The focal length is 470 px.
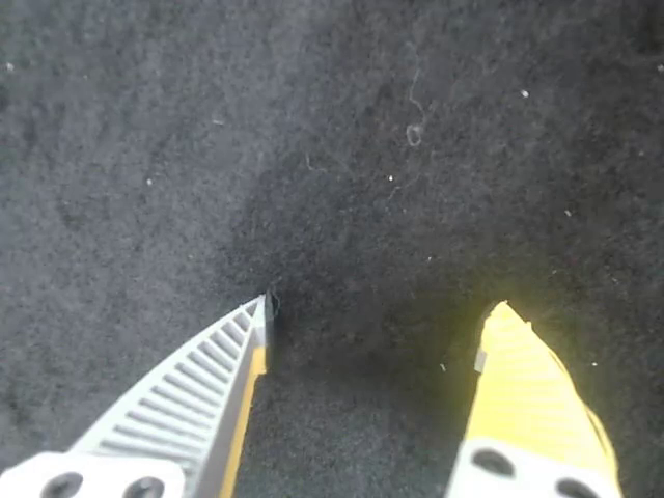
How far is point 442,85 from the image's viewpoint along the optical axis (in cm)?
11.7

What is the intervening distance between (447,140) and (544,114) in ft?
0.080

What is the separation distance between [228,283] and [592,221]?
9.7 cm

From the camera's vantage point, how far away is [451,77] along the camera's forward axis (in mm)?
117

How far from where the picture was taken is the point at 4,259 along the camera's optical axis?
5.09 inches

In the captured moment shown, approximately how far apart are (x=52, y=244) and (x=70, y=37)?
2.13 inches

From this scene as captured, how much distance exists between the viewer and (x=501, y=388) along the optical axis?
8.9cm

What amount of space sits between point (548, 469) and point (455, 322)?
58 millimetres

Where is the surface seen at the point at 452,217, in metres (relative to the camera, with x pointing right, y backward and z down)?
(0.032, -0.122, -0.008)

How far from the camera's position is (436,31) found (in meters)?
0.116

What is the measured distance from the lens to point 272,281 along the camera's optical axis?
12.7 centimetres

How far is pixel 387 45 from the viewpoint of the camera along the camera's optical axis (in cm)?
11.6

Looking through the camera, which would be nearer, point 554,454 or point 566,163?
point 554,454

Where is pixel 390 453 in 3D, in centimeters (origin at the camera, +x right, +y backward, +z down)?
(1.7, -13.4, 5.9)

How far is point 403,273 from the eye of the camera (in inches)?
4.93

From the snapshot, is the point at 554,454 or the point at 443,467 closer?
the point at 554,454

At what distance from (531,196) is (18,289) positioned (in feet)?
0.462

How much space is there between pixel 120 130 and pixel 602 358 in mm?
141

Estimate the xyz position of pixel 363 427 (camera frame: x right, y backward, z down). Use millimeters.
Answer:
(9, -134, 51)

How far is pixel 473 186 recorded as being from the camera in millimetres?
121

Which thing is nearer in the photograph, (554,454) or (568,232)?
(554,454)
